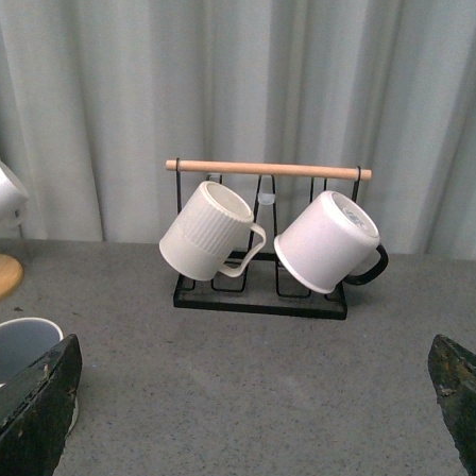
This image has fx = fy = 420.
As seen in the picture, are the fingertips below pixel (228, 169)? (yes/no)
Yes

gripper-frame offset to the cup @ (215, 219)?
6 mm left, then 136 mm down, then 349 mm forward

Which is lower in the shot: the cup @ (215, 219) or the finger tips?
The finger tips

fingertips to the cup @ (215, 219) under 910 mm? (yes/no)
Yes

